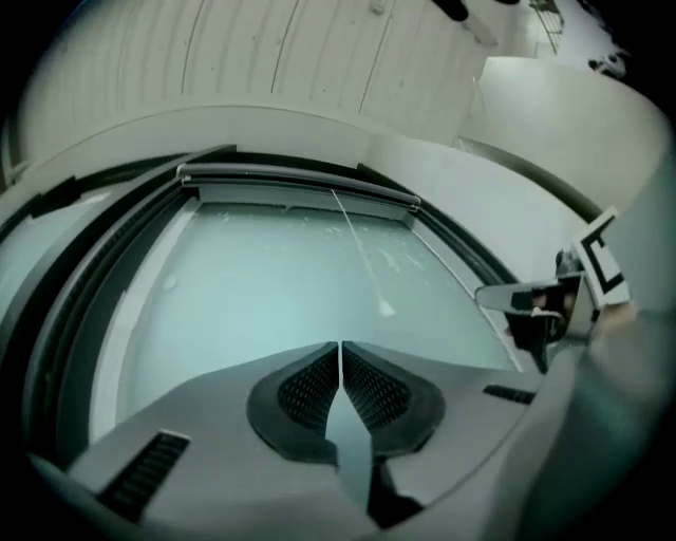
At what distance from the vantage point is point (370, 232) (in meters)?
0.474

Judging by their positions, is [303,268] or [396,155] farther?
[396,155]

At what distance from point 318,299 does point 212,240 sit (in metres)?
0.257

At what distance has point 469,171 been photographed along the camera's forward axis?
0.419 metres

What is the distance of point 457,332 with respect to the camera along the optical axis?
0.268m

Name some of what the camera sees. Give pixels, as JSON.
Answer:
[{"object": "window screen", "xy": [296, 183]}]

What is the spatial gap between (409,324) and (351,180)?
441 mm

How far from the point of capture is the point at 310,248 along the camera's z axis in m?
0.342

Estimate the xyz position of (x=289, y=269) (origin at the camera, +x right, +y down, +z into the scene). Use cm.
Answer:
(-8.8, 0.3, 28.1)

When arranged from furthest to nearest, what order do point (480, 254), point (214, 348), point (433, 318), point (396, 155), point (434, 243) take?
1. point (396, 155)
2. point (434, 243)
3. point (480, 254)
4. point (433, 318)
5. point (214, 348)

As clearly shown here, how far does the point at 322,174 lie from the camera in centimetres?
43.4

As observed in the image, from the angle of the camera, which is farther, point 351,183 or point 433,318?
point 351,183

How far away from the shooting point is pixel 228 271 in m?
0.241

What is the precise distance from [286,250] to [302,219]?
15.4 cm

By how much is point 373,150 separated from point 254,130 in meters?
0.820

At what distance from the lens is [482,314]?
13.08 inches

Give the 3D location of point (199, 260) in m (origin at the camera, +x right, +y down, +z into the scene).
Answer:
(-0.254, -0.014, 0.236)

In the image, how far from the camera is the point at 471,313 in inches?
12.73
